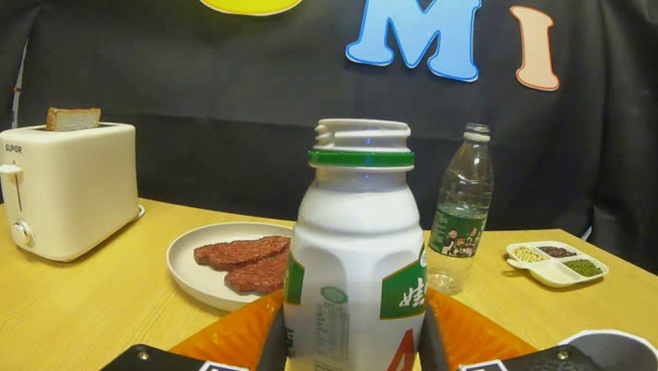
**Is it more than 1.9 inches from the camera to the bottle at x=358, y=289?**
yes

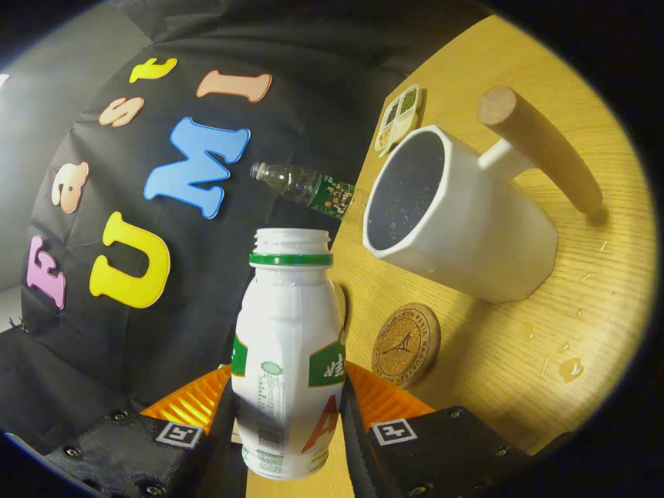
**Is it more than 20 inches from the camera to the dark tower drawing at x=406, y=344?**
no

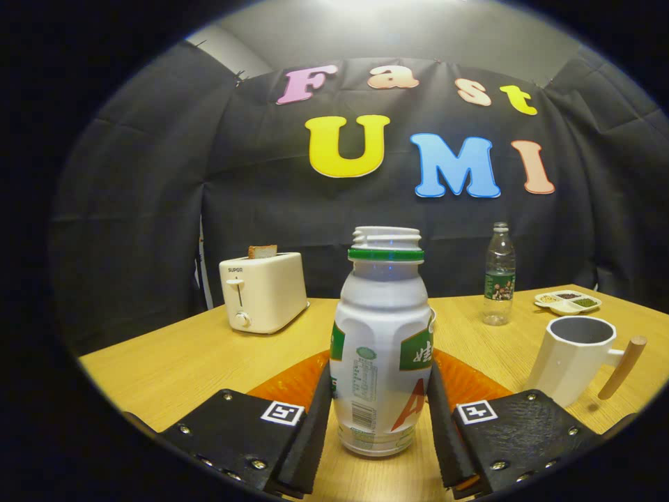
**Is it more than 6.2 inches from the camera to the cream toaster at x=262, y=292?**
yes

